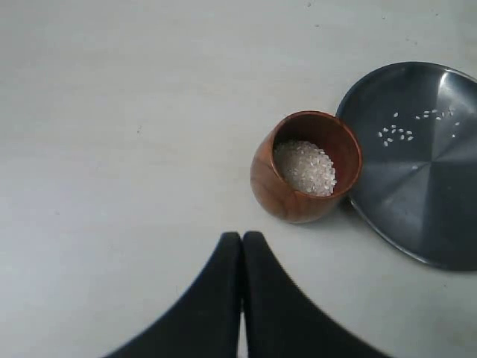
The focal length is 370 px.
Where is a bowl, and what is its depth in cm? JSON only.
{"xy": [292, 205], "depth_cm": 25.3}
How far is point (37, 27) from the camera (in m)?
0.348
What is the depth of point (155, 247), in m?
0.289
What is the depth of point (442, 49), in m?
0.410
